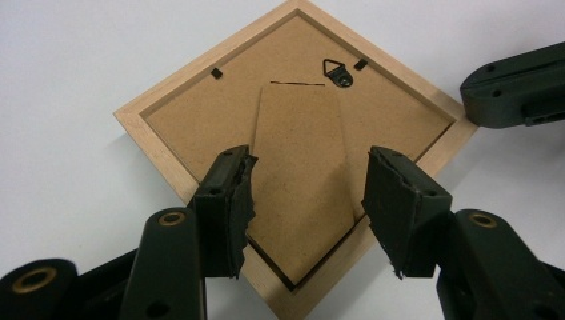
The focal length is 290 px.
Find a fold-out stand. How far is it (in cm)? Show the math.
Location: (303, 174)
Opposite edges: (299, 282), (305, 87)
Size in pixels = √((305 - 299)² + (282 - 87)²) = 195 px
Actual size ≈ 8.5 cm
Distance = focal length × actual size / size in pixels = 290 × 8.5 / 195 = 12.6 cm
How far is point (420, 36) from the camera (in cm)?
19.0
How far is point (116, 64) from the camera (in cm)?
18.7
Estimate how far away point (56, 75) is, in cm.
18.4
